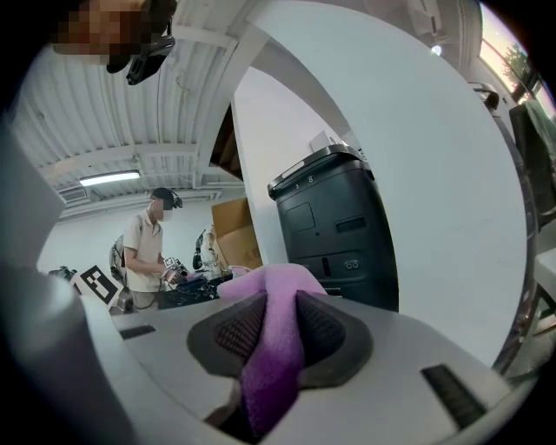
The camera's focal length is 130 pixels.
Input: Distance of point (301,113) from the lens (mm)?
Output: Approx. 1835 mm
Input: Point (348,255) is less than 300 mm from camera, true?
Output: No
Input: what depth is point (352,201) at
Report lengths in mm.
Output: Approx. 468 mm
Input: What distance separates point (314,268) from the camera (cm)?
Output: Approx. 59.4 cm
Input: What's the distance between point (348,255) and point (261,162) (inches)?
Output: Approx. 37.4 in
